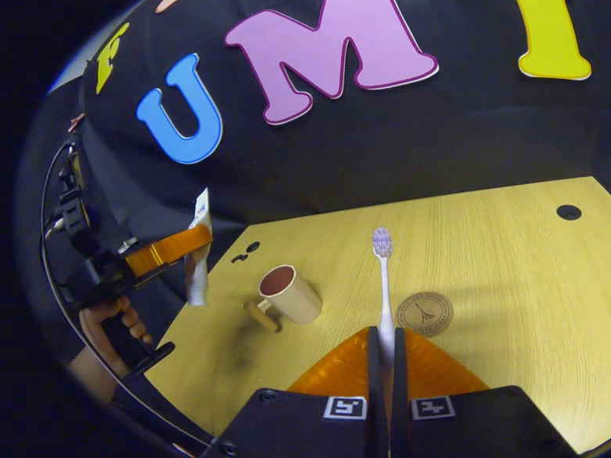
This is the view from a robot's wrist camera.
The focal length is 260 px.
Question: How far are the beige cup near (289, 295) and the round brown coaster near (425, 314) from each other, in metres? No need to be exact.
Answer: Looks like 0.21 metres.

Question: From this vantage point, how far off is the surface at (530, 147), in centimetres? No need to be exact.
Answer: 33 centimetres.

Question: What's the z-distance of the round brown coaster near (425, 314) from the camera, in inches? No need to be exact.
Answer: It's 13 inches away.

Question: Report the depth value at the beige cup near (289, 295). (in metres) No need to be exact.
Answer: Roughly 0.40 metres.

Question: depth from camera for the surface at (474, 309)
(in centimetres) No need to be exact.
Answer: 28 centimetres.

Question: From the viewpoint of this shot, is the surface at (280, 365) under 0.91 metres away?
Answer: yes

